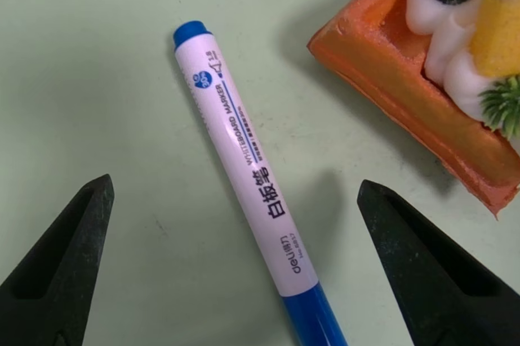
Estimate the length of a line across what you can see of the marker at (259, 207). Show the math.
Physical size ≈ 1.5 cm
Endpoints: (245, 214), (283, 198)
Size in pixels = √((283 − 245)² + (214 − 198)²) = 41 px
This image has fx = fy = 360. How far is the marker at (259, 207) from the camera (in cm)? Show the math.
Depth = focal length × physical size / size in pixels = 360 × 1.5 / 41 = 13.2 cm
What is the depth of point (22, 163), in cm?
15.3
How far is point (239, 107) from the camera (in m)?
0.13
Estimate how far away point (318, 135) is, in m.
0.14
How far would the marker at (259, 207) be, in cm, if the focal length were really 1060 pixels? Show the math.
Depth = focal length × physical size / size in pixels = 1060 × 1.5 / 41 = 38.8 cm
